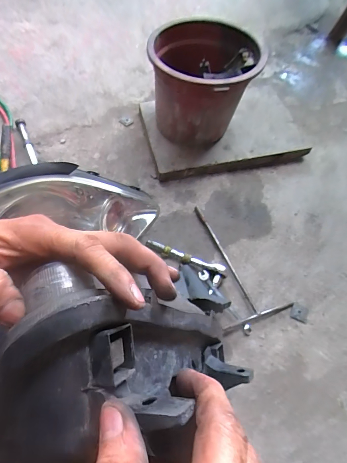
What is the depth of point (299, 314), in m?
0.641
